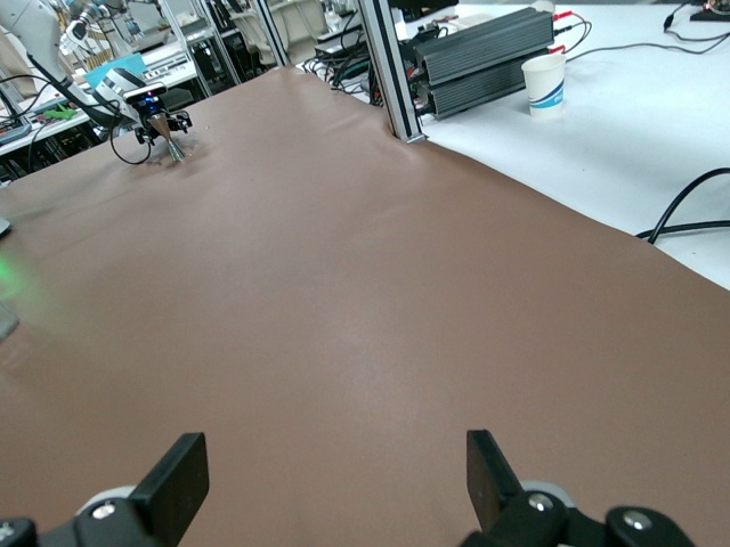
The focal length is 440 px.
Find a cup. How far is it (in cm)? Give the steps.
Pixel: (543, 71)
Opposite edges: (543, 55), (543, 117)
Apparent size = 117 - 55 = 62 px
True size ≈ 9.9 cm
Depth = focal length × true size / apparent size = 440 × 9.9 / 62 = 70.3 cm
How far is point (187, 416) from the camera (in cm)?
45.0
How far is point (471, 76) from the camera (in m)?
0.845
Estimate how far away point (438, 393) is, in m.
0.383
